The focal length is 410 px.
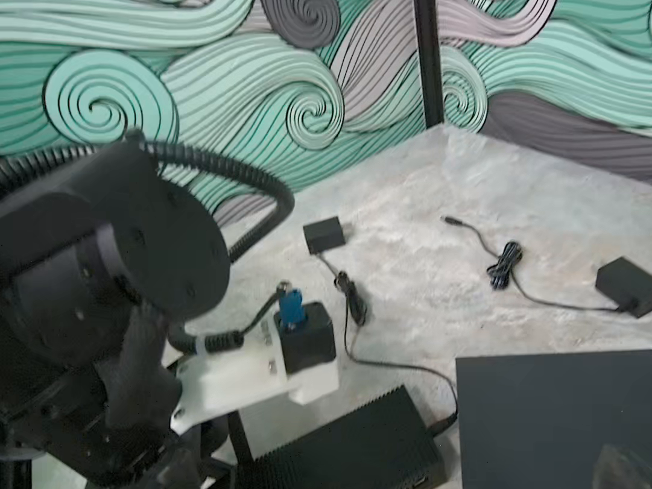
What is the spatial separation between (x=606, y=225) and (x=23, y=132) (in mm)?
714

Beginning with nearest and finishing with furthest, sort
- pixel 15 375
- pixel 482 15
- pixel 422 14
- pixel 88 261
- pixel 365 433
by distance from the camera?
pixel 88 261
pixel 15 375
pixel 365 433
pixel 482 15
pixel 422 14

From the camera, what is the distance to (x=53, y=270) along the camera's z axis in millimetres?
166

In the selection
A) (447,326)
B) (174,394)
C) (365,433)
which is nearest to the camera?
(174,394)

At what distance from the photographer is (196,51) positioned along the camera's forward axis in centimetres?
60.9

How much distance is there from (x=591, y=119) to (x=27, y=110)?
2.444ft

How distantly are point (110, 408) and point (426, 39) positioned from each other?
0.77 metres

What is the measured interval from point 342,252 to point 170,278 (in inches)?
14.63

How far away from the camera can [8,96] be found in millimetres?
547

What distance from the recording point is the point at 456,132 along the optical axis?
0.74 metres

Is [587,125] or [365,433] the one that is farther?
[587,125]

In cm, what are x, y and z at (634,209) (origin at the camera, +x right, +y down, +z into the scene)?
(38.3, -4.1, 44.8)

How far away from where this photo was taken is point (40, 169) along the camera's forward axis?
7.01 inches

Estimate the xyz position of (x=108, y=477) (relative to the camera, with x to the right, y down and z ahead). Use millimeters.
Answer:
(-105, 109, 227)

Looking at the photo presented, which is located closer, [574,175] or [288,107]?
[574,175]

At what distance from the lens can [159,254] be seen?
16.9 centimetres

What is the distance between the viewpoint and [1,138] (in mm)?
559

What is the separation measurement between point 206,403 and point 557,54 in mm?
624

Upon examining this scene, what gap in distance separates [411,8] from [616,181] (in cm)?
46.8

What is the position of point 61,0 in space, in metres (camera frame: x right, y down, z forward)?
(-0.300, -0.266, 0.531)

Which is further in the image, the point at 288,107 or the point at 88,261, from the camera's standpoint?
the point at 288,107

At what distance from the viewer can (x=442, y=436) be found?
1.008 feet

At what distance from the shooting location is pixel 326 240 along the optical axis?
0.53 metres
